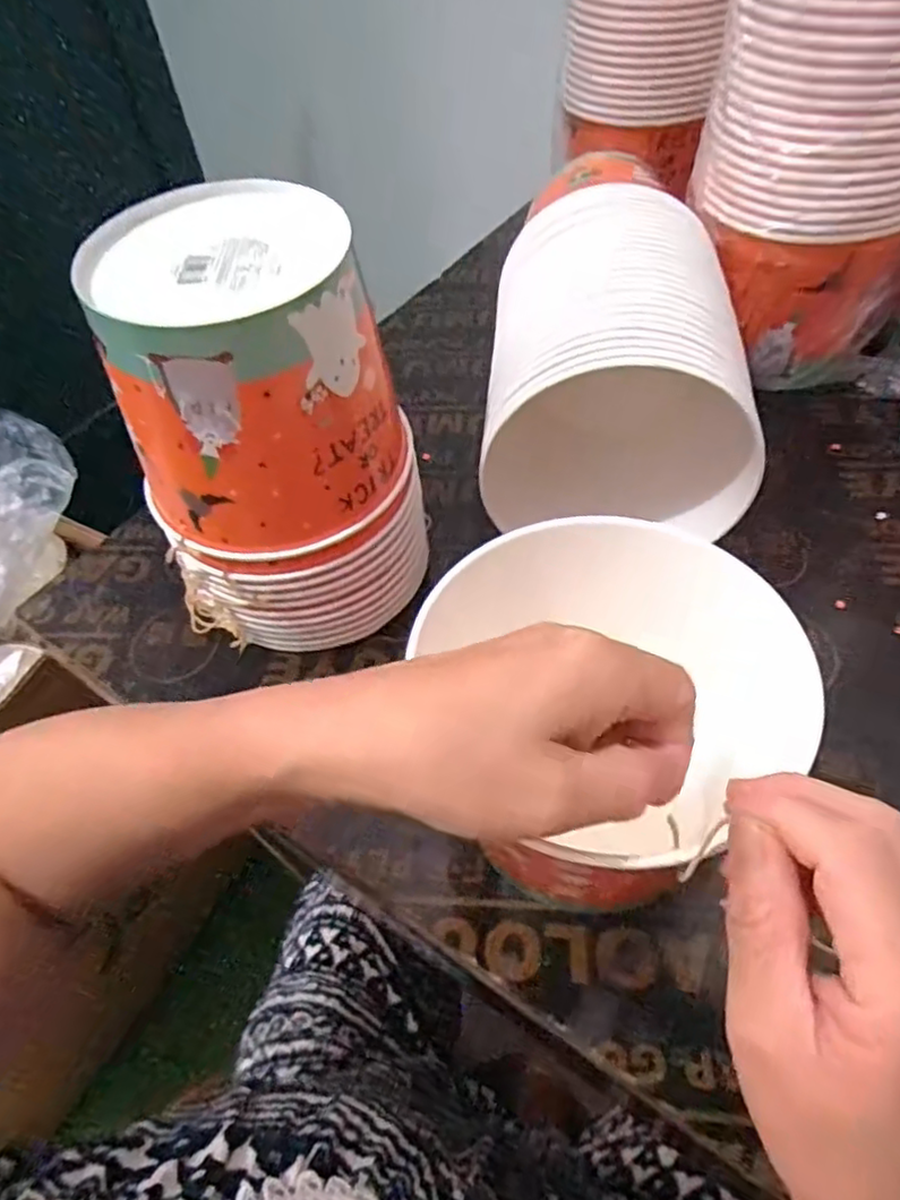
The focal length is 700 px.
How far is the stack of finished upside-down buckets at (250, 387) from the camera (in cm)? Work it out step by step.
Endpoints: (187, 185), (340, 645)
Actual size ≈ 29.6 cm
Apparent size = √((340 − 187)² + (645 − 185)²) = 485 px
Distance from the camera = focal length × actual size ÷ apparent size = 700 × 29.6 ÷ 485 = 42.7 cm
